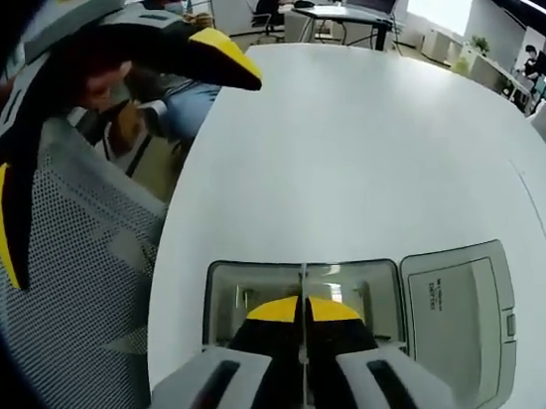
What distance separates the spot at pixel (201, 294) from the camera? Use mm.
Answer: ~156 mm
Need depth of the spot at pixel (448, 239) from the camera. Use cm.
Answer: ~15.3 cm
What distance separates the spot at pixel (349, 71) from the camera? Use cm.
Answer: ~35.2 cm
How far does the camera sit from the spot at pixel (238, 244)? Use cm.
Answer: ~17.7 cm
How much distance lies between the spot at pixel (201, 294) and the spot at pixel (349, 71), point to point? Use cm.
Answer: ~45.6 cm
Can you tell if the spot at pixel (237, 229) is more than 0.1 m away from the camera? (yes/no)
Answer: yes
